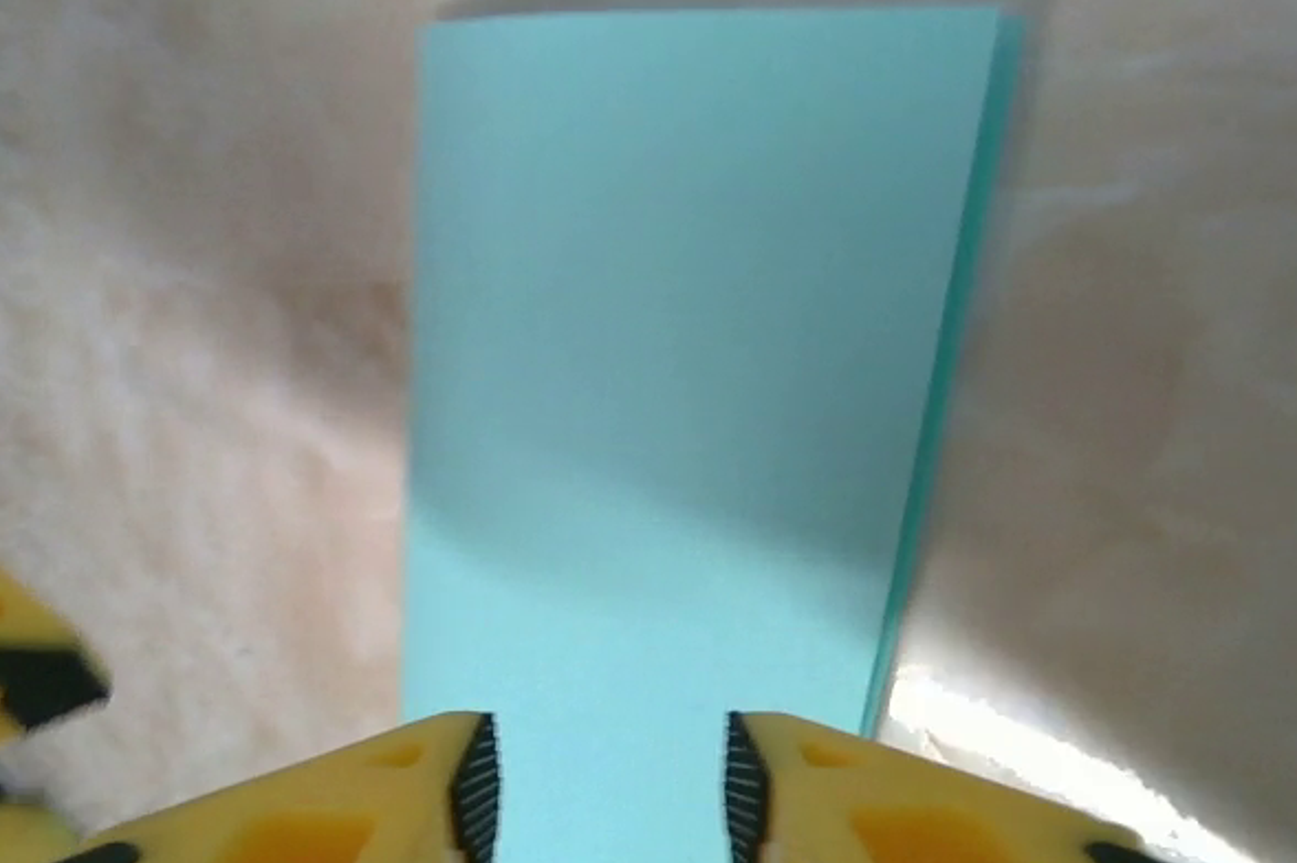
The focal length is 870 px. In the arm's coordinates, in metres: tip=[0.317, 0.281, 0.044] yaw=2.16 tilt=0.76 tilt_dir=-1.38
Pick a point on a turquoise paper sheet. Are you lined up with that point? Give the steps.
Turquoise paper sheet: at (699, 223)
Spot straight below the gripper: (791, 640)
Offset right in the picture: about -0.016 m
Offset up in the picture: about 0.057 m
Picture right, in the arm's axes = (cos(yaw), sin(yaw)) = (cos(2.16), sin(2.16)) = (-0.556, 0.831)
Picture up, in the arm's axes = (-sin(yaw), cos(yaw)) = (-0.831, -0.556)
Move = offset right * picture right + offset up * picture up = -0.016 * (-0.556, 0.831) + 0.057 * (-0.831, -0.556) = (-0.038, -0.045) m
New position = tip + move = (0.317, 0.281) + (-0.038, -0.045) = (0.279, 0.236) m
Distance to move = sqrt((-0.038)^2 + (-0.045)^2) = 0.059 m
Lined up (within 0.02 m)? 0.059 >= 0.02, so no
